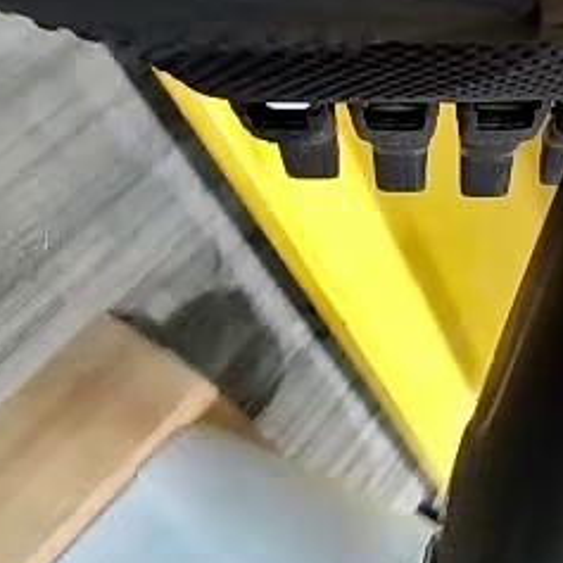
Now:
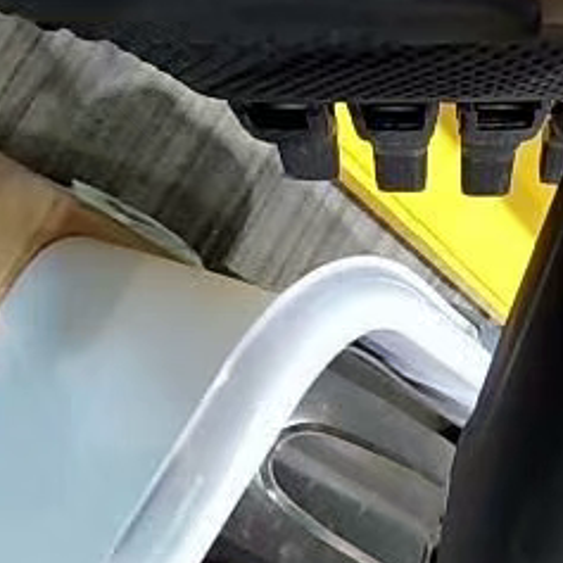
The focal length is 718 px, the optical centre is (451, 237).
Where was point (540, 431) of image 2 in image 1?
on the gripper
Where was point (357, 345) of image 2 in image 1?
hidden
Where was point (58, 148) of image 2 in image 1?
[161, 331]
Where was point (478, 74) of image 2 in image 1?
on the gripper
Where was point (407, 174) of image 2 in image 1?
on the gripper
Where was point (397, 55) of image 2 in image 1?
on the gripper
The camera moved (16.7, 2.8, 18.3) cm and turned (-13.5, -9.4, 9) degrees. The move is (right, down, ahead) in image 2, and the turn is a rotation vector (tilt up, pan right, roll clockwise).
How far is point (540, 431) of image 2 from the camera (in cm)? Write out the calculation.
Same point in image 1: it moves with the camera, so can't triangulate
Depth by eye ≈ 8.6 cm
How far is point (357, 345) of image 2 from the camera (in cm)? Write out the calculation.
Same point in image 1: hidden, so can't triangulate
Depth by eye ≈ 37.6 cm
